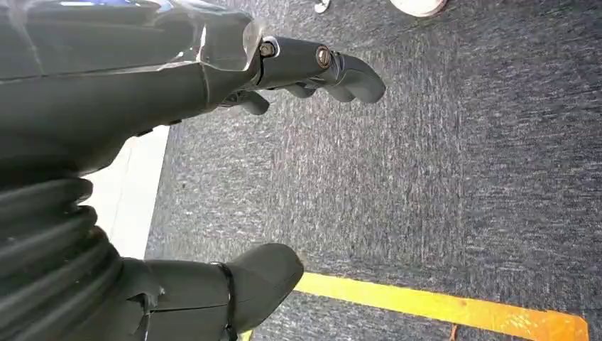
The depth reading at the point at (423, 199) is 58.5 cm.
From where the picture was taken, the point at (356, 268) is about 63.5 cm away.
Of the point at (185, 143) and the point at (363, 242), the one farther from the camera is the point at (185, 143).
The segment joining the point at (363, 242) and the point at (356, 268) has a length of 5.5 cm.
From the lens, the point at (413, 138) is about 62.2 cm away.
